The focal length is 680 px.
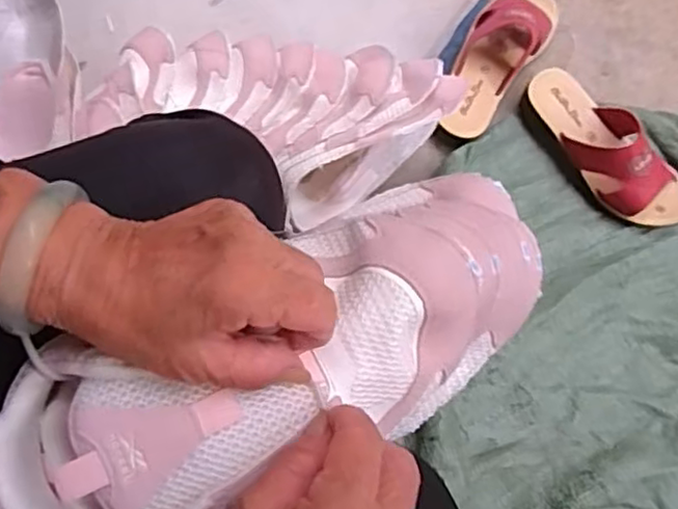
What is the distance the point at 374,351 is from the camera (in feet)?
1.045

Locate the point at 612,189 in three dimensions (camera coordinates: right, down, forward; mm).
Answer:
(299, -72, 788)

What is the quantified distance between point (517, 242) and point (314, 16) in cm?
57.5

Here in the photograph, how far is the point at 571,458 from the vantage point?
0.746m

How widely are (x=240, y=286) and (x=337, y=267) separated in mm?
95

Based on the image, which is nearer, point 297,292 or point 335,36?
point 297,292

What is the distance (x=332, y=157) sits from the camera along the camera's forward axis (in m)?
0.645

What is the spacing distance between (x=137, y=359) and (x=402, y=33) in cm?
69.0

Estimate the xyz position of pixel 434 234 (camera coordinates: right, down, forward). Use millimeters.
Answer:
(45, -10, 336)

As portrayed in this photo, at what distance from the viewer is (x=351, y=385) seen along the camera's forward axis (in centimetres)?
31.8

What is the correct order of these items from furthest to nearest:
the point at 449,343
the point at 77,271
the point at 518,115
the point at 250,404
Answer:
the point at 518,115, the point at 449,343, the point at 250,404, the point at 77,271

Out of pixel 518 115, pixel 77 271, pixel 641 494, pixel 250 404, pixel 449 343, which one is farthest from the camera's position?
pixel 518 115

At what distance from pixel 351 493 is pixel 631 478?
23.61 inches

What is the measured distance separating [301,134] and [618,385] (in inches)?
17.39

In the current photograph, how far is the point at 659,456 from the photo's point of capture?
0.744 metres

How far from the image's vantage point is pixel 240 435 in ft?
0.965

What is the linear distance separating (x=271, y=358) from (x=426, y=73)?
463mm

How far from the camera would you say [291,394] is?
0.307 metres

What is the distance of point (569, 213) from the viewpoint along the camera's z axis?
0.818 meters

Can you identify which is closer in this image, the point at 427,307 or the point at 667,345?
the point at 427,307

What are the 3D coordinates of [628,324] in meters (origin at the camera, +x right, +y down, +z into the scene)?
(0.316, 0.077, 0.789)

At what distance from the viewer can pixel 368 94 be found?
66.8cm

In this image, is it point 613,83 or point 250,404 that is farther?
point 613,83
